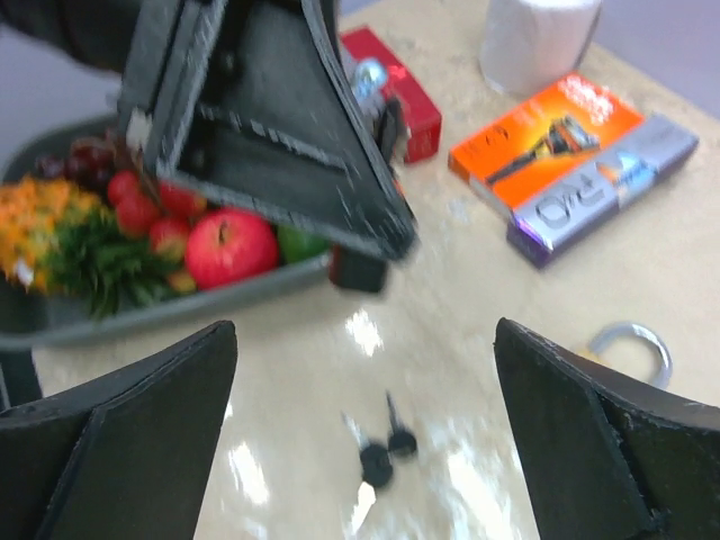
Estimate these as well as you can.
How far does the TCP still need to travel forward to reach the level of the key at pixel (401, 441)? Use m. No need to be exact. About 0.04 meters.
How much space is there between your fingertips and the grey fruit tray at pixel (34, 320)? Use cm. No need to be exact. About 40 centimeters.
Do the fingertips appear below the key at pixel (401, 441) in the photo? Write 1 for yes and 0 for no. 0.
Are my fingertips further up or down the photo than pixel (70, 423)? Up.
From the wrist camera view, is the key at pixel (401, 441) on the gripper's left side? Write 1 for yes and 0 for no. 0
